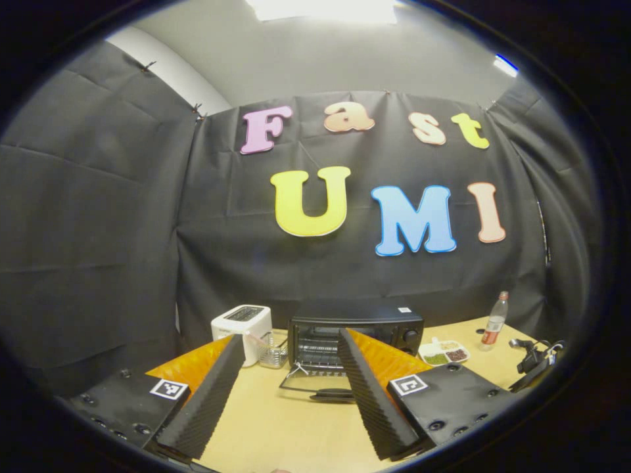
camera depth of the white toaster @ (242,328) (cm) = 49.5
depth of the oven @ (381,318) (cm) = 47.4
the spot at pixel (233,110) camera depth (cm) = 110.1
